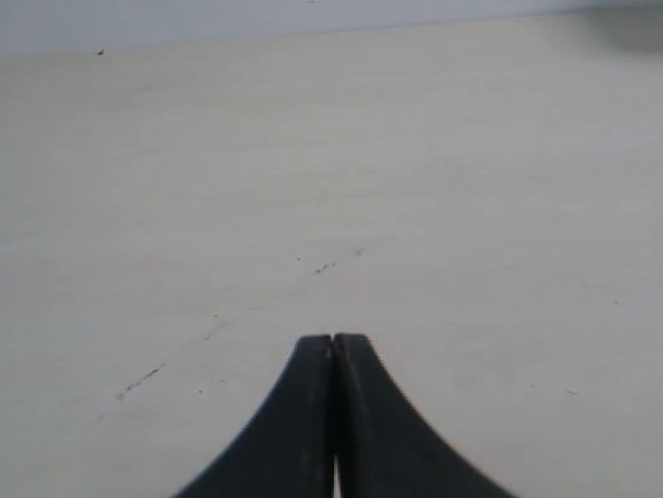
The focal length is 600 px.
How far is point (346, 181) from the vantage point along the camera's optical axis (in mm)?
426

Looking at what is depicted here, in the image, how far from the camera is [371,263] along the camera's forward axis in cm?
36.3

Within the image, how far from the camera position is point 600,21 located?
23.21 inches

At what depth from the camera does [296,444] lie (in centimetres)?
7.9

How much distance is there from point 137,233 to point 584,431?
0.286 metres

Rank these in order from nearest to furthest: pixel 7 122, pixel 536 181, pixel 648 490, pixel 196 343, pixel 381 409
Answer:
pixel 381 409 < pixel 648 490 < pixel 196 343 < pixel 536 181 < pixel 7 122

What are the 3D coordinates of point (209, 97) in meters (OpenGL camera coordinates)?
(-0.109, 0.136, -0.532)

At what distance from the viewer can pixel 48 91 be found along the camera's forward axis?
561 millimetres

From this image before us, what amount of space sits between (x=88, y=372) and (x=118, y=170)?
188 mm

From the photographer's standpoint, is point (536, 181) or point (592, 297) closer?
point (592, 297)

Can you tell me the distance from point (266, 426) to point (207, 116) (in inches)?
17.93

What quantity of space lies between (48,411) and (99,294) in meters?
0.078

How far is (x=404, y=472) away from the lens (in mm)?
72

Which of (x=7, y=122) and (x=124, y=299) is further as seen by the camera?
(x=7, y=122)

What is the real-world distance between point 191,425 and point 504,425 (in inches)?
5.72

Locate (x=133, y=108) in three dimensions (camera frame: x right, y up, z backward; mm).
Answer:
(-174, 124, -527)

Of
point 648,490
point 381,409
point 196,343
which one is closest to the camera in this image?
point 381,409

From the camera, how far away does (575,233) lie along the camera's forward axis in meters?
0.370

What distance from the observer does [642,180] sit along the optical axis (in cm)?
40.4

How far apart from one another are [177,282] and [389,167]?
0.566ft

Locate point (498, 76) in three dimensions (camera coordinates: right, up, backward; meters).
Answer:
(0.146, 0.151, -0.525)

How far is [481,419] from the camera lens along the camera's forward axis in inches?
11.14

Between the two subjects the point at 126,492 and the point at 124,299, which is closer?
the point at 126,492
